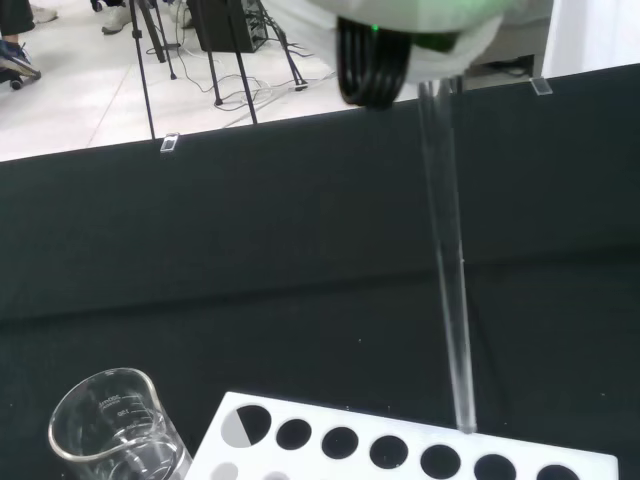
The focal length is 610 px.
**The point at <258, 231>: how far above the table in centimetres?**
About 0.0 centimeters.

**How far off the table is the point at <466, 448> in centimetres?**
About 9.0 centimeters.

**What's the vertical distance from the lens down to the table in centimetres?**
About 40.4 centimeters.

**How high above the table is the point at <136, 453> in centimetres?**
About 8.2 centimeters.

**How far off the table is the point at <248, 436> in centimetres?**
About 7.1 centimeters.

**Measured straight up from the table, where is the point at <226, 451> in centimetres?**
About 9.1 centimeters.

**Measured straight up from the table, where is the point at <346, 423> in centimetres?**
About 9.0 centimeters.

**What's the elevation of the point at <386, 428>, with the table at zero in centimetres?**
About 9.0 centimeters.

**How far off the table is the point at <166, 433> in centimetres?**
About 8.1 centimeters.

